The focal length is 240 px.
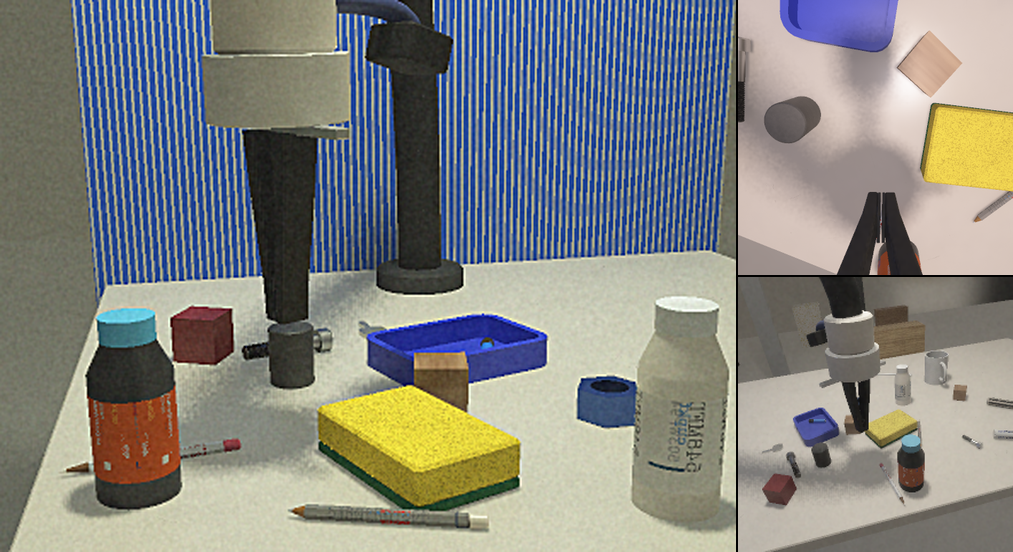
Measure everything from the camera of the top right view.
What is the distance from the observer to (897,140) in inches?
9.07

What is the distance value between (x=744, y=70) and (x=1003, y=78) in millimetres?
229

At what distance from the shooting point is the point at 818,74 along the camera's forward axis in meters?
0.217

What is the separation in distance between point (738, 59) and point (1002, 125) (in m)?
0.227

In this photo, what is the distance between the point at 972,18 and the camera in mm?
196

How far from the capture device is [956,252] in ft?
0.867

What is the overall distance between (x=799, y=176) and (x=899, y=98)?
0.128 metres

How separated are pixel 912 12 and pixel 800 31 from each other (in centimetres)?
9.3

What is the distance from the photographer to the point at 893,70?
0.212 metres

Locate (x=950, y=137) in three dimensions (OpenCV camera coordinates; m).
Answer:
(0.064, 0.000, 0.198)

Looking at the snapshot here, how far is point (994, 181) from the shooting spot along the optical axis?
0.207 meters

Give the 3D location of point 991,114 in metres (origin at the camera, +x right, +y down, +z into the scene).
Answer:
(0.097, -0.019, 0.191)

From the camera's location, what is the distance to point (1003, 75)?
20.8 centimetres

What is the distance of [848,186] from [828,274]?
1.063 m

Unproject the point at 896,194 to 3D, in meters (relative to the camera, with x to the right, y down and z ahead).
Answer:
(0.022, 0.060, 0.247)

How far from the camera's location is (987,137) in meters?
0.196

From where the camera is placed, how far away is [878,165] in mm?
239
